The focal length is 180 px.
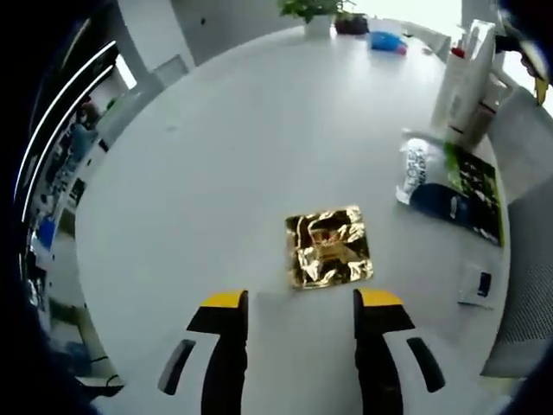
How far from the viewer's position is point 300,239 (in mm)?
146

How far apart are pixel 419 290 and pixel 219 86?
21.03 inches

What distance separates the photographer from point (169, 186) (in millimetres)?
207

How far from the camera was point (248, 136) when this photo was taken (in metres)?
0.22

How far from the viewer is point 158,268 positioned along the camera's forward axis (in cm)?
15.4

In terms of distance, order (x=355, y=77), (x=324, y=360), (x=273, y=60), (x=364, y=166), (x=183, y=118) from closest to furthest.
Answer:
1. (x=324, y=360)
2. (x=364, y=166)
3. (x=355, y=77)
4. (x=183, y=118)
5. (x=273, y=60)

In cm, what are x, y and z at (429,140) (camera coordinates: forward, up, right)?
(17.2, 9.2, 17.1)

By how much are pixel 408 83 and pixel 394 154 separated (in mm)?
246

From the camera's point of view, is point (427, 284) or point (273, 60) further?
point (273, 60)

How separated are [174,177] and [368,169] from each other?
0.24m

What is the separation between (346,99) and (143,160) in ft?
1.29

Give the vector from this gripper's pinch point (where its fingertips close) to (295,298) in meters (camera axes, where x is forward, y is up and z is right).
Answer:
(0.002, -0.013, 0.004)

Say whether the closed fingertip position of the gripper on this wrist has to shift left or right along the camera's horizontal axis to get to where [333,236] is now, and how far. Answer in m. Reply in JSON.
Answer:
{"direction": "right", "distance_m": 0.034}

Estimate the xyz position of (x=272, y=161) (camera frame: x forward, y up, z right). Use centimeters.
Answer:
(19.0, 5.5, -2.3)

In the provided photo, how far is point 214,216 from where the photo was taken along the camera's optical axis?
171 millimetres

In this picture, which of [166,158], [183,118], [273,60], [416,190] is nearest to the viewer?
[416,190]

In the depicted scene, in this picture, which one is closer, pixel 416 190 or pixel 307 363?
pixel 307 363

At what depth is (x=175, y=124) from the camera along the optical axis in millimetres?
298

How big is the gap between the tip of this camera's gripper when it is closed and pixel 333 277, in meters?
0.03

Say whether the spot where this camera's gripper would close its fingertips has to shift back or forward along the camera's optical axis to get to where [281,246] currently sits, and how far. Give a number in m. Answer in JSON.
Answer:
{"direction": "forward", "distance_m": 0.022}

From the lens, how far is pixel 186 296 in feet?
0.45

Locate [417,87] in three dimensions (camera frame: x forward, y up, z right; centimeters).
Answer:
(23.7, 24.9, 24.6)

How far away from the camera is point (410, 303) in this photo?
10.7cm

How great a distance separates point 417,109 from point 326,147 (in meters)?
0.18

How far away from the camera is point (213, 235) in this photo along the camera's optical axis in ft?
0.53

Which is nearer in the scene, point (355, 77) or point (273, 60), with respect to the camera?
point (355, 77)

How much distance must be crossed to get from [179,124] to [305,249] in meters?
0.36
